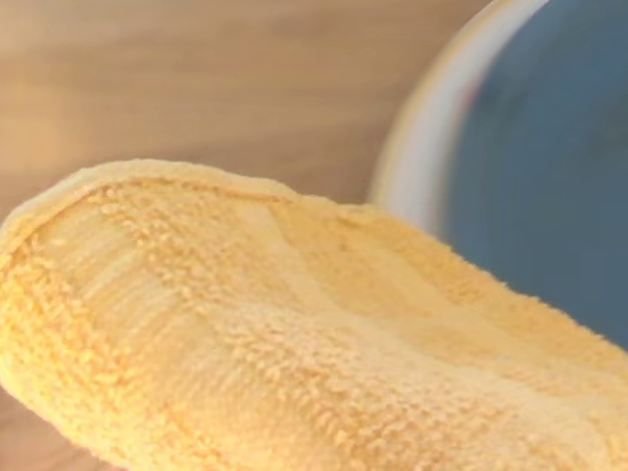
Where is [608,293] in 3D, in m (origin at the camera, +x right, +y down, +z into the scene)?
(0.113, 0.022, 0.346)

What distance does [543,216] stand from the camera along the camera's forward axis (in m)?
0.353

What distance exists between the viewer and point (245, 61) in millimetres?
376

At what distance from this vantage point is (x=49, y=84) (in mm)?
377

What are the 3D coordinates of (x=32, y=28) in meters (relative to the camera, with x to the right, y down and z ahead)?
(-0.116, -0.086, 0.383)

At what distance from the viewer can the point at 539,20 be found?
0.370 meters

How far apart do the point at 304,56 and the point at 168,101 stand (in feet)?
0.193

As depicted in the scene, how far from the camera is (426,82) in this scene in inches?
14.56

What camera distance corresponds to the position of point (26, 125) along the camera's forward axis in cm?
37.4

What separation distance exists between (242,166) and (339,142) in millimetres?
40

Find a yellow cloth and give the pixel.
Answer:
[353, 427]

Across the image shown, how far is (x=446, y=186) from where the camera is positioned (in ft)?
1.169

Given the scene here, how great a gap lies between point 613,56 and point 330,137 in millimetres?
119

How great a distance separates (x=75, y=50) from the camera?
38.0 cm

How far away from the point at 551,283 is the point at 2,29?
0.245m
